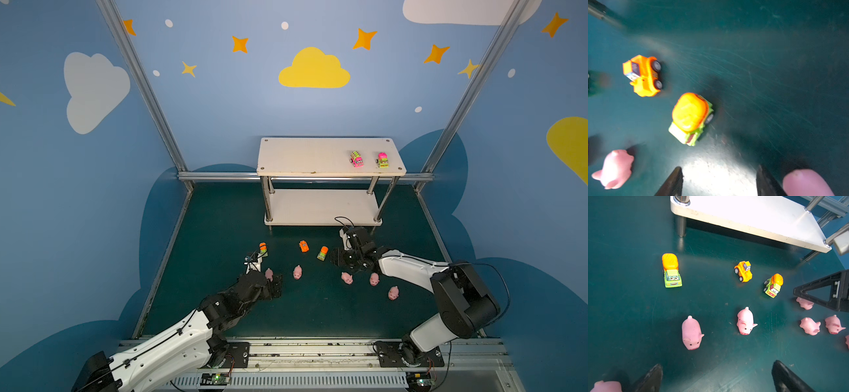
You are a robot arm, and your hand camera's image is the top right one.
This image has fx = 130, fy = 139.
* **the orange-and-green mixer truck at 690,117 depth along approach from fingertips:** 3.1 cm.
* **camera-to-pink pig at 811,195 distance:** 8.5 cm.
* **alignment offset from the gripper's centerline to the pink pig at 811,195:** Right: 6.3 cm, down: 0.3 cm.
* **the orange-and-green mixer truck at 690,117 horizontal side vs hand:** Left.
